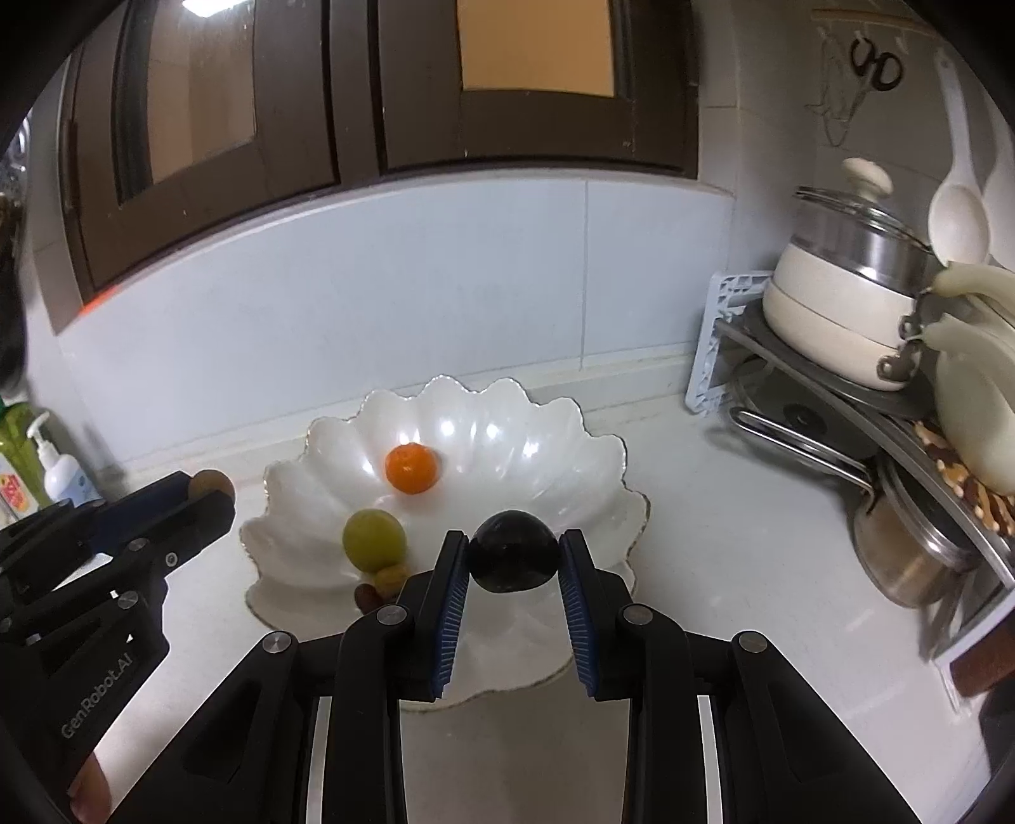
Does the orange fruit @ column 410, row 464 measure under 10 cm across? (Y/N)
Y
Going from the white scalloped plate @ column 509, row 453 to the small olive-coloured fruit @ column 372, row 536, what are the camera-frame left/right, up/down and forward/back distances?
9.5 cm left, 5.5 cm down, 9.4 cm back
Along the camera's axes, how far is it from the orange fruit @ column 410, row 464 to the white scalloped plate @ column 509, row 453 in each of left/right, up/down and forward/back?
8.3 cm right, 0.9 cm up, 2.5 cm forward
